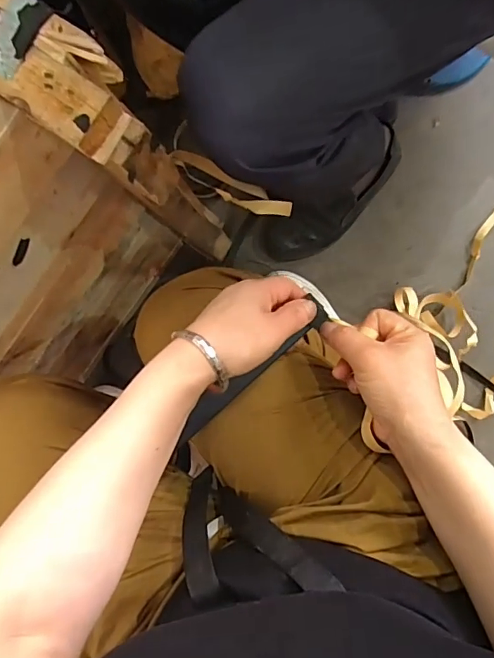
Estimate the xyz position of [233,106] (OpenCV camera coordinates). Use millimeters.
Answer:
(-10, -171, 357)

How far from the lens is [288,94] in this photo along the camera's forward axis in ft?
1.168

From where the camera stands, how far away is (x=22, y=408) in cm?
44.9

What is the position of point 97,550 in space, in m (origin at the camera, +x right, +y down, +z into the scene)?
(-0.086, 0.128, 0.268)

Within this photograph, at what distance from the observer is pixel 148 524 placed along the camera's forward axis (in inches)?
16.42

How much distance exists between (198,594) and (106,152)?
32.9 cm

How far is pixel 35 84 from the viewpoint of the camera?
33.0 centimetres

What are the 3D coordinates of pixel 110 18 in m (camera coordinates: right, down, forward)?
(-0.248, -0.563, 0.841)

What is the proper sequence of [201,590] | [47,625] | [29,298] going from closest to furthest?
[47,625] < [201,590] < [29,298]

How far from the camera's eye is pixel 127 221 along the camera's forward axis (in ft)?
1.976

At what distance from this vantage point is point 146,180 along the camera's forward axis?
1.291 ft

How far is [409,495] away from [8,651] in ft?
0.882

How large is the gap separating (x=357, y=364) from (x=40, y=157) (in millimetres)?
319

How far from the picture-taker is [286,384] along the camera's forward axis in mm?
386

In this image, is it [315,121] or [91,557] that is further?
[315,121]

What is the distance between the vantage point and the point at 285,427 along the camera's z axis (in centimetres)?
37.9

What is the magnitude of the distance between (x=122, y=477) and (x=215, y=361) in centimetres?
9.1

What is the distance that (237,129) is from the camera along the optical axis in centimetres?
36.5

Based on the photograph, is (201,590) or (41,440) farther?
(41,440)

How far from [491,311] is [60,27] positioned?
717 mm

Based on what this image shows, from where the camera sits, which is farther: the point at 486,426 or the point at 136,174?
the point at 486,426

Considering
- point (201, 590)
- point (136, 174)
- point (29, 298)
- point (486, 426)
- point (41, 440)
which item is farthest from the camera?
point (486, 426)

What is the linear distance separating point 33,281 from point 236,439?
321 mm
